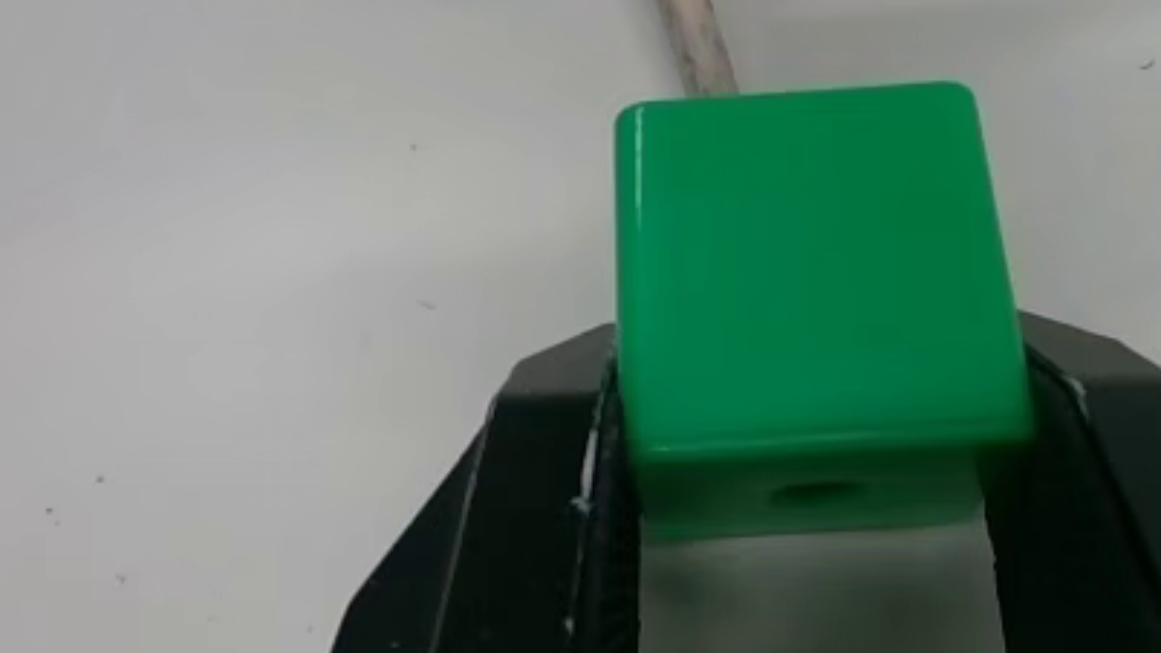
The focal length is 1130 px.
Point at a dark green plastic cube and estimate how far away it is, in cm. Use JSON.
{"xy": [812, 304], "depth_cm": 7.9}
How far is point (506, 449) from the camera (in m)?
0.071
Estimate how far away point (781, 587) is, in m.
0.093
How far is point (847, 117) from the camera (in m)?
0.086
